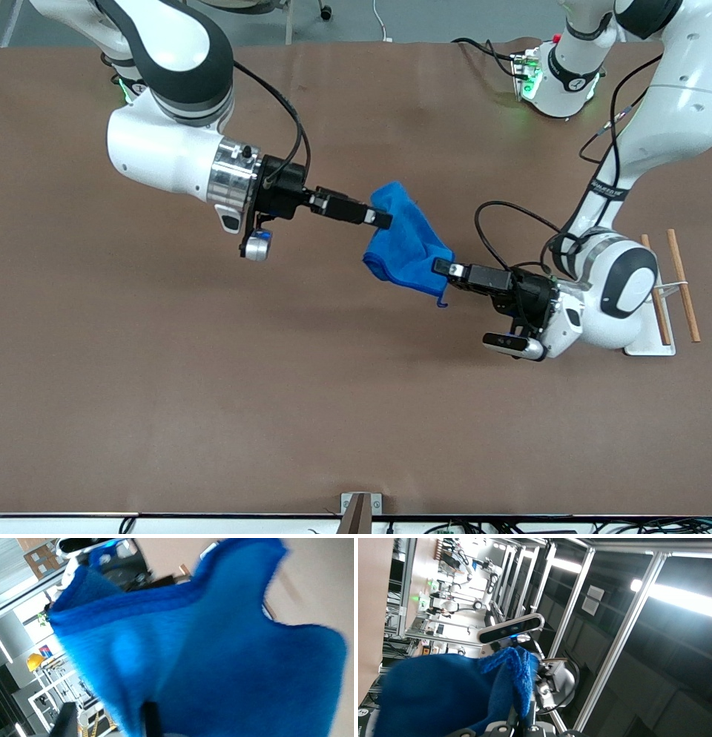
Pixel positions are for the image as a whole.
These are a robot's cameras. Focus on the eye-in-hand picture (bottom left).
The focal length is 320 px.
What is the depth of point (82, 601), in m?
0.167
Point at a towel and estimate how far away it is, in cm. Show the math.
Location: (218, 668)
Opposite edges: (51, 608), (343, 674)
Size in the image = √((343 − 51)² + (674 − 608)²) = 299 px
True size ≈ 15.9 cm
Distance = focal length × true size / size in the image = 320 × 15.9 / 299 = 17.0 cm
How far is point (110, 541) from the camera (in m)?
0.319
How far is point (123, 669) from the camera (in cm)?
15.5
